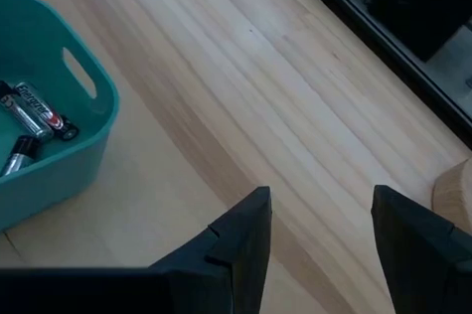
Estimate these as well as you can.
Prompt: In the picture, does the path from the small battery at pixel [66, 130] to the teal tray at pixel [19, 35] go down or up?
Response: Up.

Prompt: if the gripper shifts left, is it moving away from the teal tray at pixel [19, 35]?
Response: No.

Prompt: Is moving left what the small battery must do to come in line with the stationary gripper?
Response: No.

